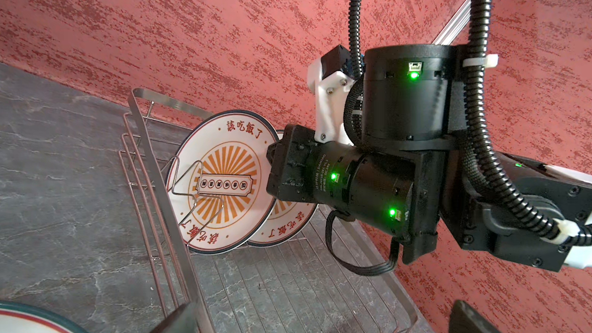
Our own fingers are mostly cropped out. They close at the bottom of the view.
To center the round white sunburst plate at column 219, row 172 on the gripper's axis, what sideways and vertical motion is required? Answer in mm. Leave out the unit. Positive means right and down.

(-135, 72)

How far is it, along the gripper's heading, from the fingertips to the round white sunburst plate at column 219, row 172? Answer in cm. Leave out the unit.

25.2

